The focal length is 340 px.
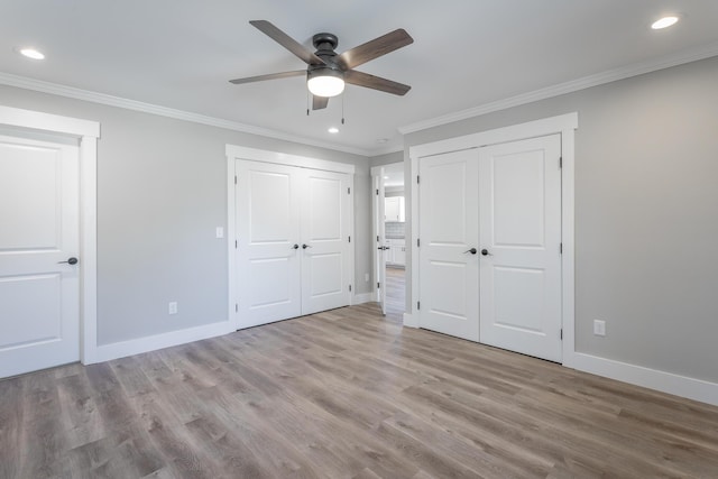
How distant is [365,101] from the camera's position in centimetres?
331

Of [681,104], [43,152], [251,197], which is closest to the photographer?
[681,104]

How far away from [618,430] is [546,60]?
2.54 m

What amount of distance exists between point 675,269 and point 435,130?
250 centimetres

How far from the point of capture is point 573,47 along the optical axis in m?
2.35

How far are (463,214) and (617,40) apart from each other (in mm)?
1865

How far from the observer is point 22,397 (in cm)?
248

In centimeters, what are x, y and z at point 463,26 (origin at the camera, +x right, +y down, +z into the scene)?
(65, -131, 209)

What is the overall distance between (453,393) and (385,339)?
1.30m

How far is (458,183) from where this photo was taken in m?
3.73

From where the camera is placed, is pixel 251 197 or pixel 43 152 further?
pixel 251 197

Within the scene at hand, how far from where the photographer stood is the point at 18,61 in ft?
8.23

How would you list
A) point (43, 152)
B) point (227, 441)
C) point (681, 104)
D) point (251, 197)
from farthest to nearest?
point (251, 197) > point (43, 152) > point (681, 104) > point (227, 441)

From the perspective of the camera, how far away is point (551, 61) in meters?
2.55

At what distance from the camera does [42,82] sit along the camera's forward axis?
2840 mm

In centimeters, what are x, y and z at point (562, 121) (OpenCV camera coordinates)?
(179, -104, 299)

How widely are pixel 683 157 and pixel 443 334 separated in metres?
2.60

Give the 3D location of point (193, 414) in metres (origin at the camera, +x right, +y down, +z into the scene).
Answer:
(-1.10, 1.17, 2.26)

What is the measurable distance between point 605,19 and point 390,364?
2904 mm

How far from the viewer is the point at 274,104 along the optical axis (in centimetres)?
340

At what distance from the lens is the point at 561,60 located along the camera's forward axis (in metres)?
2.53

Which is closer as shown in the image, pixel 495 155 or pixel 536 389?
pixel 536 389
